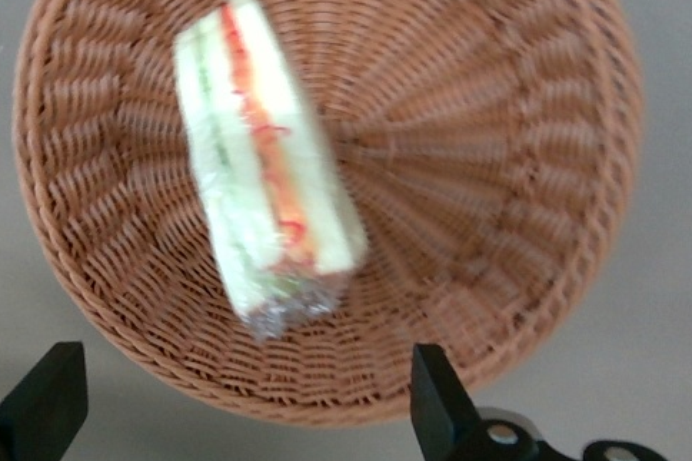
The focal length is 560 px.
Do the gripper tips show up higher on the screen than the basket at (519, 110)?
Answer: No.
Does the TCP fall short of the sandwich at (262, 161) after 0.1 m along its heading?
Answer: No.
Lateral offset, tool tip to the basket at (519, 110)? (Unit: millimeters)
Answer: Roughly 132 mm to the right for the basket at (519, 110).
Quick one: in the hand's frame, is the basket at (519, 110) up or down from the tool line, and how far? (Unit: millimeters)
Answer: The gripper's vertical error to the basket at (519, 110), expressed in its own frame, is 64 mm up.
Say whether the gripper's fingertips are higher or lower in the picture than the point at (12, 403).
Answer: The gripper's fingertips are higher in the picture.
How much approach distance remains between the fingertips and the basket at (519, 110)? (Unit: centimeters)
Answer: That'd be 13.9 cm.
